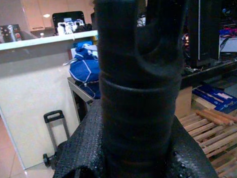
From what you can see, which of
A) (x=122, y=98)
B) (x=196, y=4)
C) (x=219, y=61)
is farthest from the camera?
(x=219, y=61)

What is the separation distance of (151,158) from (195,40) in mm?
1060

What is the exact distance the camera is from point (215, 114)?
0.932m

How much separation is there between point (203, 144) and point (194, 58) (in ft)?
1.660

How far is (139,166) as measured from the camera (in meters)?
0.061

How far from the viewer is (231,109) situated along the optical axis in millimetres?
1130

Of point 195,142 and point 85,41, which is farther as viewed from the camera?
point 85,41

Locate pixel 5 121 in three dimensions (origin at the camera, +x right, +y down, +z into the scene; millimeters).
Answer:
(-881, 257, 1315)

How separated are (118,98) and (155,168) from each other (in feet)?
0.101

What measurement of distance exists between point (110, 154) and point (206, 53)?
3.720 feet

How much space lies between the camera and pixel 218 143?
74.8 cm

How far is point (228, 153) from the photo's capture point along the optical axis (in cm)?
96.7

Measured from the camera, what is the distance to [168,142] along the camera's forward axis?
63 millimetres

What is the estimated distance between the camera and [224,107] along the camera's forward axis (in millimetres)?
1063

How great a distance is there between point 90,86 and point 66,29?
79.9 cm

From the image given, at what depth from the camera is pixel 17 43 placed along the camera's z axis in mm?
1100

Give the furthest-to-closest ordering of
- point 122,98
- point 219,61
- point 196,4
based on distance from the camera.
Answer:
point 219,61, point 196,4, point 122,98

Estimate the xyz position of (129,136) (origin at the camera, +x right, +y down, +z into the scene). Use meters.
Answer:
(0.004, 0.016, 0.056)

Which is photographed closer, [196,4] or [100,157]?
[100,157]

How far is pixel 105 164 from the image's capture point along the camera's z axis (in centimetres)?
6.3

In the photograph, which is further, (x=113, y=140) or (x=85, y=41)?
(x=85, y=41)

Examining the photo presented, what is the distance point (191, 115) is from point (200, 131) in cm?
14.2

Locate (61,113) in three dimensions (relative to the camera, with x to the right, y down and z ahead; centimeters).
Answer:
(-48.1, 20.8, 142.2)
